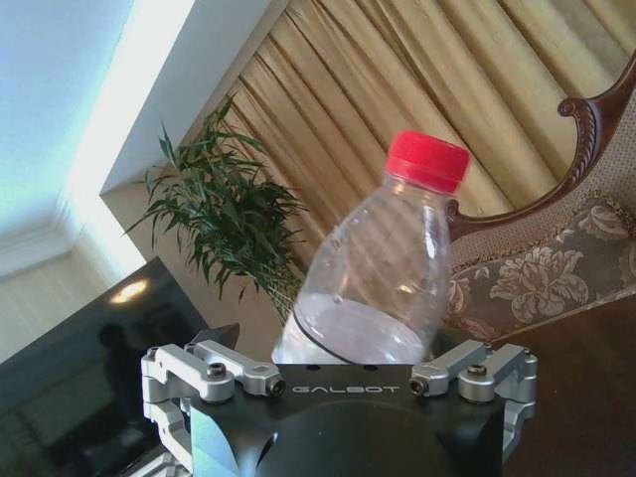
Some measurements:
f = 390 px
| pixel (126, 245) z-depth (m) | 2.71 |
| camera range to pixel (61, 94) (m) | 1.97 |
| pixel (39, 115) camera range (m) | 1.99 |
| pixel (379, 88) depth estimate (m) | 2.23 |
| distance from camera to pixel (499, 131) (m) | 1.99 |
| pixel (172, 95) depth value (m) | 2.28 |
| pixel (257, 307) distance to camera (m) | 3.10 |
